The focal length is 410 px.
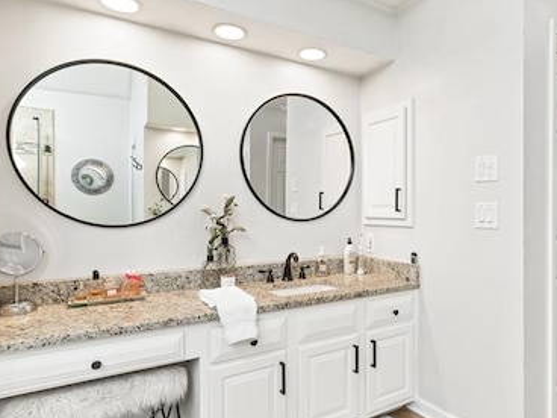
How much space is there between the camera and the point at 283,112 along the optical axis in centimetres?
269

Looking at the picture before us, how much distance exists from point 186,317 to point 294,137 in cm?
140

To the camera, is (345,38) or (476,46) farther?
(345,38)

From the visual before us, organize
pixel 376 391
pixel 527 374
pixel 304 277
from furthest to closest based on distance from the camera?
pixel 304 277
pixel 376 391
pixel 527 374

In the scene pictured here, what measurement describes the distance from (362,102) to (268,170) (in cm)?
89

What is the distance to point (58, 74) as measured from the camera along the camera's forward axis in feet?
7.26

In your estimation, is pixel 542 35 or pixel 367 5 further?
pixel 367 5

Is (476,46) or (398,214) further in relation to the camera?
(398,214)

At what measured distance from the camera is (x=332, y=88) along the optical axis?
2.85m

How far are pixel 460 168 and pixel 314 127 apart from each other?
1060 mm

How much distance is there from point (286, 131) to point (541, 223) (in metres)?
1.61

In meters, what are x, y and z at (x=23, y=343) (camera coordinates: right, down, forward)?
(-0.86, 0.47, 1.58)

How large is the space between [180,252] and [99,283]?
42 cm

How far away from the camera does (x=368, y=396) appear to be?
2.17m

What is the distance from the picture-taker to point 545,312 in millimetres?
1820

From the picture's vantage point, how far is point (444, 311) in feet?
7.15

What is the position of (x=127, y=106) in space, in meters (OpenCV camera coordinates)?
(-0.75, -0.52, 2.32)

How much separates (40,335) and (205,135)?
4.24 ft

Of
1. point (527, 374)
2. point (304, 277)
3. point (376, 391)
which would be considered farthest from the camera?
point (304, 277)

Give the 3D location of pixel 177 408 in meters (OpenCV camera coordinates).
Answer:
(-0.44, 0.91, 1.93)

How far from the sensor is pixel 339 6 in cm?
242

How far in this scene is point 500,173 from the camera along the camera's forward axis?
186 centimetres

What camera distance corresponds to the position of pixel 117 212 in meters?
2.29
